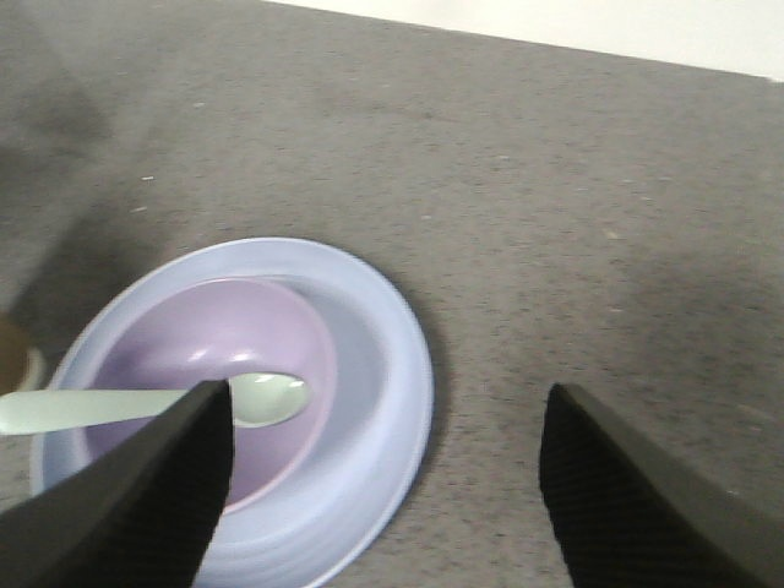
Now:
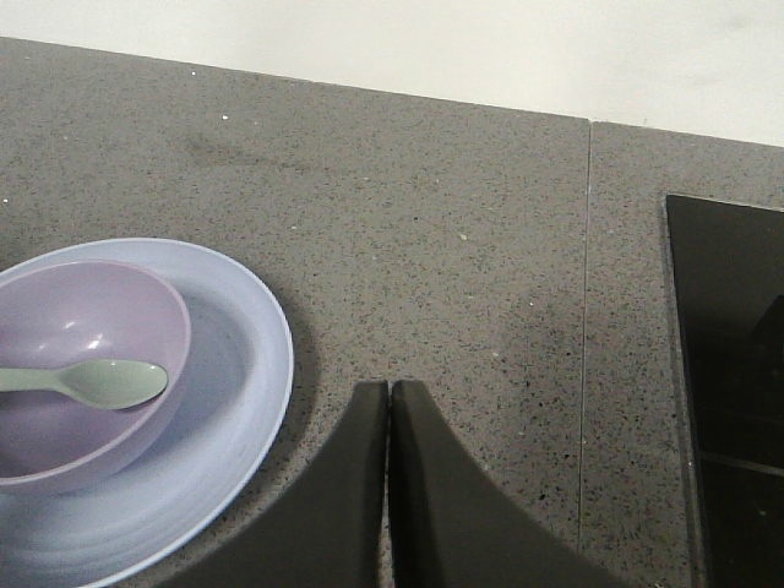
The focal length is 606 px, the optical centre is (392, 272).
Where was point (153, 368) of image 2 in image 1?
[295, 383]
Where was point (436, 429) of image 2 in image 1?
on the gripper
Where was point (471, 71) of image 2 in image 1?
[631, 21]
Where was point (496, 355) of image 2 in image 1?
[642, 383]
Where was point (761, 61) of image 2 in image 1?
out of view
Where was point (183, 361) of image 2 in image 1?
[326, 398]
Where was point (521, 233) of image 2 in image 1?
[678, 232]
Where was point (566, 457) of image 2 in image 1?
hidden
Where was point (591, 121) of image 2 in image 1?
[772, 82]
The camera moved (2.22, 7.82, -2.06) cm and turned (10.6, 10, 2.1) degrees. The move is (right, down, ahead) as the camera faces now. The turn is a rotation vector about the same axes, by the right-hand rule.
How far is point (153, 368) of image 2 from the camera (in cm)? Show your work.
Match in image 1: (295, 383)
Lens distortion: small
Corrected for the turn = (295, 383) rotated by (-10.6, -10, -2.1) degrees = (180, 519)
Parallax in y = 519 - 368 = 151 px
Pixels from centre = 519 - 272 = 247 px
Depth = (focal length * move down - pixels from centre * move ahead) / parallax = (606 * 7.82 - 247 * (-2.06)) / 151 = (4738.92 - (-508.82)) / 151 = 5247.74 / 151 = 34.8 cm
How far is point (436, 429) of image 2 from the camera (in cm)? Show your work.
Match in image 1: it moves with the camera, so can't triangulate
Depth ~ 9.6 cm
